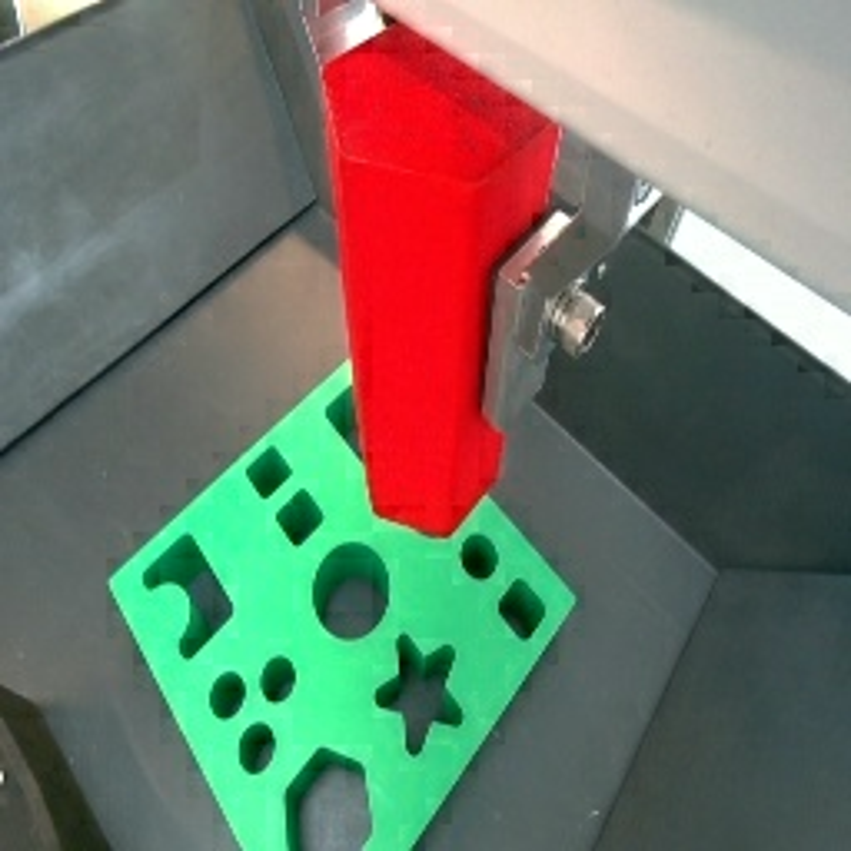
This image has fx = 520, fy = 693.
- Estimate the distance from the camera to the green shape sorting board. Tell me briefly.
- 0.342 m.
